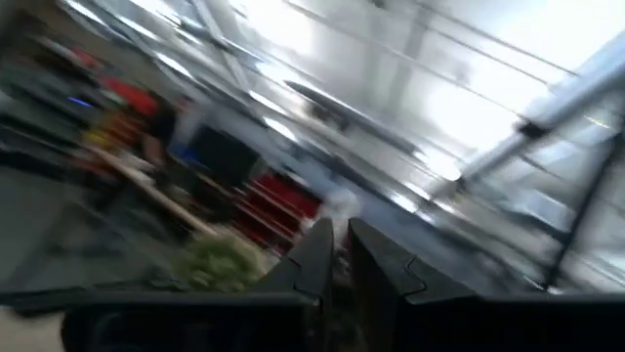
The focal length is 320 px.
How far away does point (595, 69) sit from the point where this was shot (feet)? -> Somewhere near 6.7 feet.
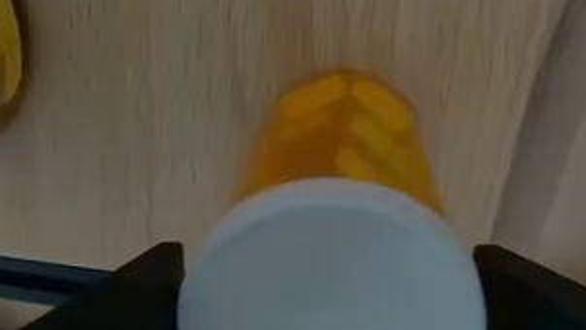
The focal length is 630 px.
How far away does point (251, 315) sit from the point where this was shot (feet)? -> Somewhere near 0.3 feet.
